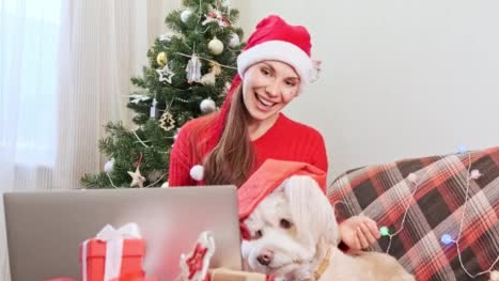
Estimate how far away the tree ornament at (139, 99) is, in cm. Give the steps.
Endpoints: (129, 99), (150, 98)
True size ≈ 8.8 cm
Size in the image = sqrt((150 - 129)^2 + (99 - 98)^2) = 21 px
Focal length ≈ 600 px
Depth = focal length * true size / size in the image = 600 * 8.8 / 21 = 251.4 cm
